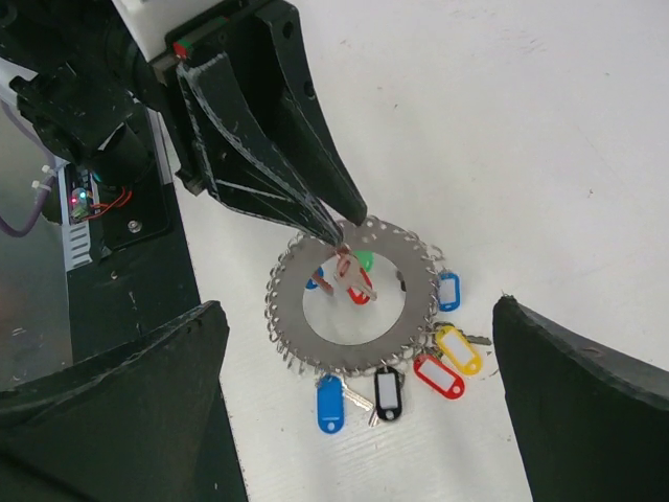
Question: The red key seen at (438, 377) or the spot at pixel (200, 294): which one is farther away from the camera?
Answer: the spot at pixel (200, 294)

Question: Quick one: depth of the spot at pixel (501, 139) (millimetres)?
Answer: 492mm

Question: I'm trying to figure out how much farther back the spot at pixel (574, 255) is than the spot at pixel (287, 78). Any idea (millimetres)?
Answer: 193mm

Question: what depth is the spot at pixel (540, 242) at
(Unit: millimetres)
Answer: 431mm

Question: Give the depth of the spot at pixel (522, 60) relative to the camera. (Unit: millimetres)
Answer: 543mm

